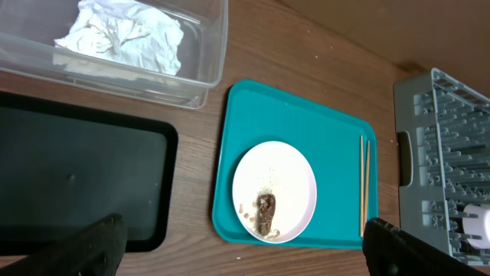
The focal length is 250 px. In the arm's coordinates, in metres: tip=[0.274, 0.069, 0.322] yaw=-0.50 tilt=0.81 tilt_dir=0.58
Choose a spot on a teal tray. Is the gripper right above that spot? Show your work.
Teal tray: pixel (269, 115)
Spot straight below the gripper: (149, 203)
Error right in the image ≈ 0.218 m
Error up in the image ≈ 0.177 m
Image right, in the arm's axes = (cos(yaw), sin(yaw)) = (cos(-0.50), sin(-0.50)) = (0.878, -0.479)
Image up, in the arm's axes = (-sin(yaw), cos(yaw)) = (0.479, 0.878)
Move = error right * image right + error up * image up = 0.218 * (0.878, -0.479) + 0.177 * (0.479, 0.878) = (0.276, 0.051) m
New position = tip + move = (0.274, 0.069) + (0.276, 0.051) = (0.550, 0.120) m
Distance to move = sqrt(0.276^2 + 0.051^2) = 0.281 m
Lined up (within 0.02 m)? 0.281 >= 0.02, so no
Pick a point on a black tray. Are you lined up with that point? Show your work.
Black tray: pixel (87, 158)
Spot straight below the gripper: (149, 203)
Error right in the image ≈ -0.090 m
Error up in the image ≈ 0.063 m
Image right, in the arm's axes = (cos(yaw), sin(yaw)) = (cos(-0.50), sin(-0.50)) = (0.878, -0.479)
Image up, in the arm's axes = (-sin(yaw), cos(yaw)) = (0.479, 0.878)
Move = error right * image right + error up * image up = -0.090 * (0.878, -0.479) + 0.063 * (0.479, 0.878) = (-0.049, 0.098) m
New position = tip + move = (0.274, 0.069) + (-0.049, 0.098) = (0.225, 0.167) m
Distance to move = sqrt((-0.049)^2 + 0.098^2) = 0.110 m
Lined up (within 0.02 m)? 0.110 >= 0.02, so no
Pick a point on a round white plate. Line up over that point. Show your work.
Round white plate: pixel (274, 171)
Spot straight below the gripper: (149, 203)
Error right in the image ≈ 0.222 m
Error up in the image ≈ 0.062 m
Image right, in the arm's axes = (cos(yaw), sin(yaw)) = (cos(-0.50), sin(-0.50)) = (0.878, -0.479)
Image up, in the arm's axes = (-sin(yaw), cos(yaw)) = (0.479, 0.878)
Move = error right * image right + error up * image up = 0.222 * (0.878, -0.479) + 0.062 * (0.479, 0.878) = (0.225, -0.052) m
New position = tip + move = (0.274, 0.069) + (0.225, -0.052) = (0.499, 0.017) m
Distance to move = sqrt(0.225^2 + (-0.052)^2) = 0.231 m
Lined up before moving (within 0.02 m)? 0.231 >= 0.02, so no
